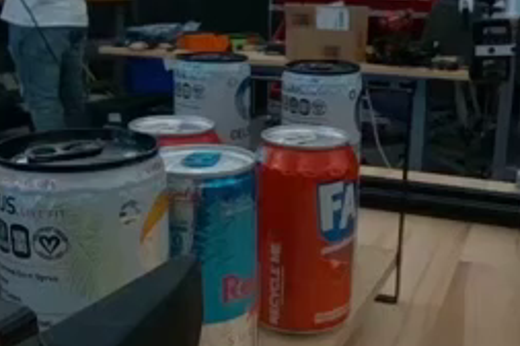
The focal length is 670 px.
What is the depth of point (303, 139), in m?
0.392
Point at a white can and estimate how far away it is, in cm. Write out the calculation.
Position in the image: (212, 75)
Edges: (175, 100), (249, 100)
Span in the image = 249 - 175 = 74 px
Actual span ≈ 5.4 cm
Depth = focal length * actual span / span in the image = 670 * 5.4 / 74 = 48.9 cm
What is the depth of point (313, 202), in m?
0.385
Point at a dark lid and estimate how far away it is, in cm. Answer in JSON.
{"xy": [66, 151], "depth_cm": 21.8}
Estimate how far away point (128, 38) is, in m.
3.458
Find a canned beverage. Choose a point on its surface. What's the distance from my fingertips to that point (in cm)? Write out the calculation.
Where the fingertips would meet: pixel (399, 294), depth ≈ 11.0 cm
Canned beverage: pixel (307, 159), depth ≈ 38.2 cm
Forward = object depth - fingertip depth = 38.2 - 11.0 = 27.2 cm
Right of the fingertips ≈ -2.8 cm
Down from the fingertips ≈ -2.9 cm
Straight-line distance = sqrt(forward^2 + right^2 + down^2) = sqrt(27.2^2 + (-2.8)^2 + (-2.9)^2) = 27.5 cm
